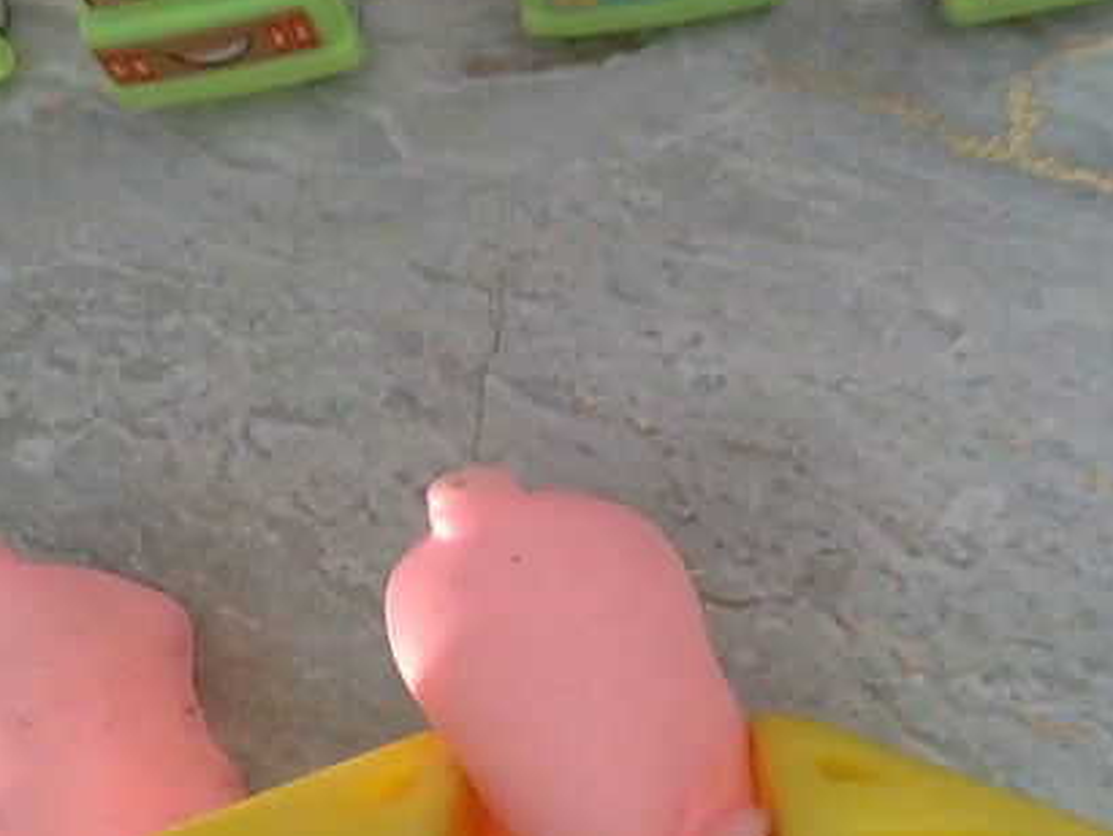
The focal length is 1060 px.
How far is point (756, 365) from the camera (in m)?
0.12
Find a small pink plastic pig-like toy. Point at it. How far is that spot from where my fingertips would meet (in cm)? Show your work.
Where the fingertips would meet: at (612, 777), depth ≈ 9.3 cm
Small pink plastic pig-like toy: at (546, 625), depth ≈ 7.6 cm
Ahead = object depth − fingertip depth = 7.6 − 9.3 = -1.7 cm
Right of the fingertips ≈ -0.5 cm
Down from the fingertips ≈ -1.7 cm
Total distance = √(ahead² + right² + down²) = √((-1.7)² + (-0.5)² + (-1.7)²) = 2.5 cm
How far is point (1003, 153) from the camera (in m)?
0.12
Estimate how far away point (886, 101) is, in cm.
12.1
